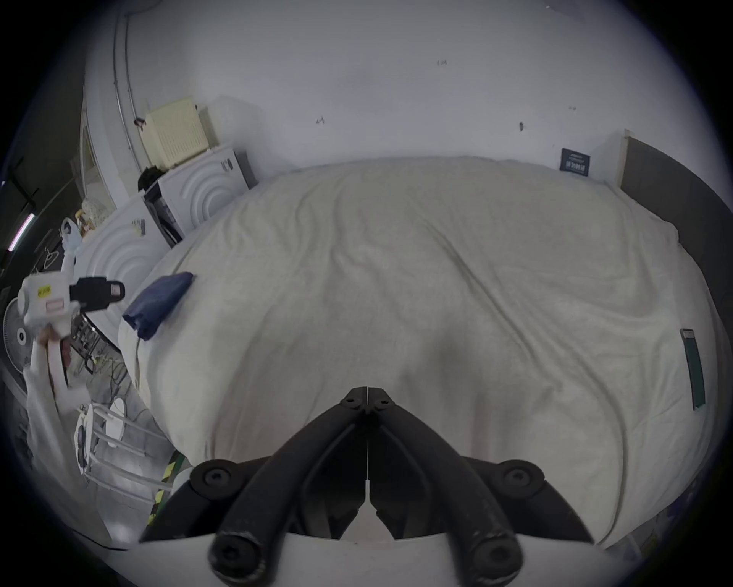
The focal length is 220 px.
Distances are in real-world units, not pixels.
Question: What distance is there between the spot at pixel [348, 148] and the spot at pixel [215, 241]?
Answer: About 81.4 centimetres.

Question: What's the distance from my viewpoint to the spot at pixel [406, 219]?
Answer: Somewhere near 40.7 centimetres.

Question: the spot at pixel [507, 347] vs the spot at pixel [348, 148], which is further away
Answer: The spot at pixel [348, 148] is deeper.

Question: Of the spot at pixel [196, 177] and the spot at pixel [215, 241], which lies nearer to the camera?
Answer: Closer: the spot at pixel [215, 241]

